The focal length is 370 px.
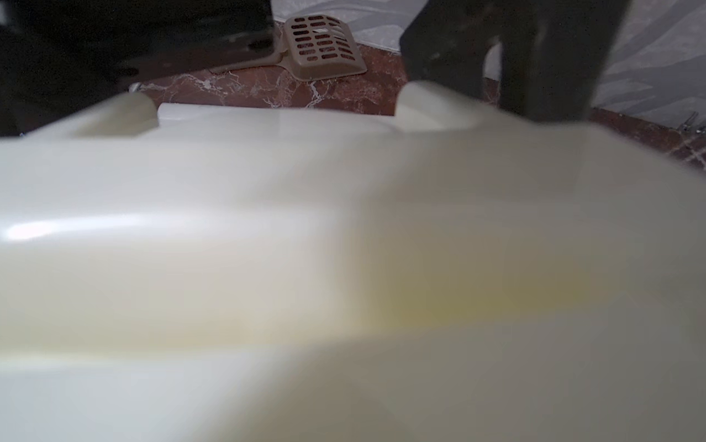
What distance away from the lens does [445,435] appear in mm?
25

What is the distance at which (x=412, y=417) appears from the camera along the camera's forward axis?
1.00 inches

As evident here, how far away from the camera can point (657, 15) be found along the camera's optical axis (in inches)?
19.40

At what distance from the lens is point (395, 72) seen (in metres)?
0.486

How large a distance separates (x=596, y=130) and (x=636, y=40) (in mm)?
575

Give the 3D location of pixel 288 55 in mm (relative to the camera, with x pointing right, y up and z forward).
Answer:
(-82, 193, 449)

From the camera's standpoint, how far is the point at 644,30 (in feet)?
1.672

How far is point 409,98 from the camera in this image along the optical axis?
9.1cm

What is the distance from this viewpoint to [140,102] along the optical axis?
76 millimetres

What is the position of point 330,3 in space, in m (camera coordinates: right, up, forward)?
(-0.035, 0.292, 0.526)

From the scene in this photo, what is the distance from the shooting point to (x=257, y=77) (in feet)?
1.429

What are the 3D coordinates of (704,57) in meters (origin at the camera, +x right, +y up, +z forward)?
(0.405, 0.184, 0.528)

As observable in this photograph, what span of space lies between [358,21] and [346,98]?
161mm

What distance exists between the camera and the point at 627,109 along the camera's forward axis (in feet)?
1.983
